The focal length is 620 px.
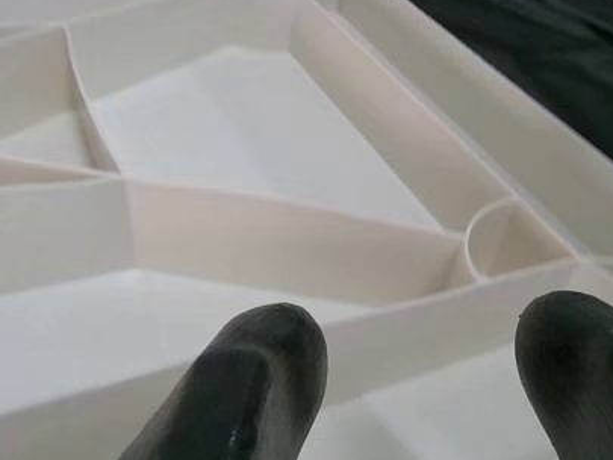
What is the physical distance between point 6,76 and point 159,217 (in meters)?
0.086

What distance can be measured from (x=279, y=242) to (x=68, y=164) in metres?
0.083

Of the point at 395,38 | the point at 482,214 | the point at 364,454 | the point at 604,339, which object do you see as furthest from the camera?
the point at 395,38

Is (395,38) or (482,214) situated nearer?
(482,214)

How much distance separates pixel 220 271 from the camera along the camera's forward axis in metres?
0.187

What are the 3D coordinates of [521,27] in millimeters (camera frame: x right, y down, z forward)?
(149, -139, 423)

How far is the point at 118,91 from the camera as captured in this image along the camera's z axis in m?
0.260

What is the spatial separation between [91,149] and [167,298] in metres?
0.070

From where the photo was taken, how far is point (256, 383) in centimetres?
6.9

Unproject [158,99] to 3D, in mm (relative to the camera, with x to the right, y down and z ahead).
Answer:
(-59, -52, 261)

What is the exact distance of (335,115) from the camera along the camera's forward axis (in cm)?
26.9

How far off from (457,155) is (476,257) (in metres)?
0.045

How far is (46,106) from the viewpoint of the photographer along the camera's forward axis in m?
0.234

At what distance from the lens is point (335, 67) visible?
28.1cm

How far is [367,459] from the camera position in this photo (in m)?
0.141

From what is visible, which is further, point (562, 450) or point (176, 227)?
point (176, 227)

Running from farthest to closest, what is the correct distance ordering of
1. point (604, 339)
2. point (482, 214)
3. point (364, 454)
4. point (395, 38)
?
point (395, 38) > point (482, 214) > point (364, 454) > point (604, 339)

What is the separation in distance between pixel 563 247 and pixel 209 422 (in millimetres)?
146

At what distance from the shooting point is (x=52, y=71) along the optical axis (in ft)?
0.762

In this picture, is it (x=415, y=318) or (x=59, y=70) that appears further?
(x=59, y=70)

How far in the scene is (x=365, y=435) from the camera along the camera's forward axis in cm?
14.7

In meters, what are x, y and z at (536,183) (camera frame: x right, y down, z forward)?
(0.092, -0.018, 0.239)

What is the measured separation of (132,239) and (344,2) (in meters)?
0.220
